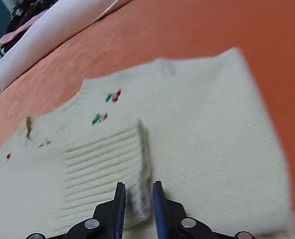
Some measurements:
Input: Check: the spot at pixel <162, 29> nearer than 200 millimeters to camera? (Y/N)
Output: N
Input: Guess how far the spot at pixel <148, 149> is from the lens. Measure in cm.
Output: approx. 14.6 centimeters
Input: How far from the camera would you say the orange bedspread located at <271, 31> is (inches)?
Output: approx. 8.1 inches
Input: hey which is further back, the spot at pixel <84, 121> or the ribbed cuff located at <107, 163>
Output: the spot at pixel <84, 121>
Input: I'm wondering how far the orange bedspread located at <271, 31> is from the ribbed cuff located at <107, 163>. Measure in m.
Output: approx. 0.280 meters
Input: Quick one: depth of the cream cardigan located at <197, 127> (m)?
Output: approx. 0.137 meters
